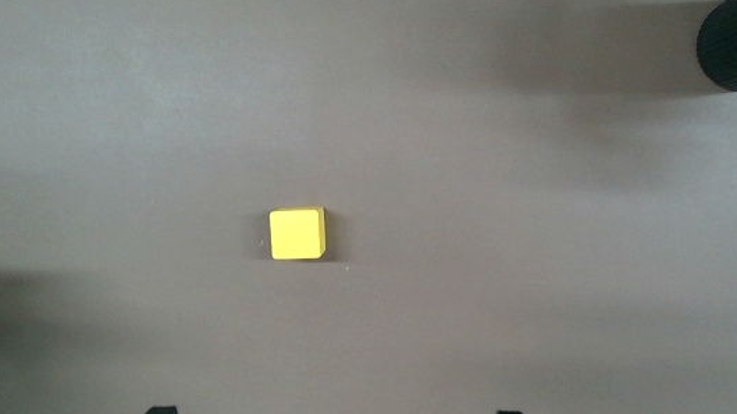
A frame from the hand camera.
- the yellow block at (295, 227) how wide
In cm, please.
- 5.4 centimeters.
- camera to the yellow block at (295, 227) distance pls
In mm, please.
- 543 millimeters.
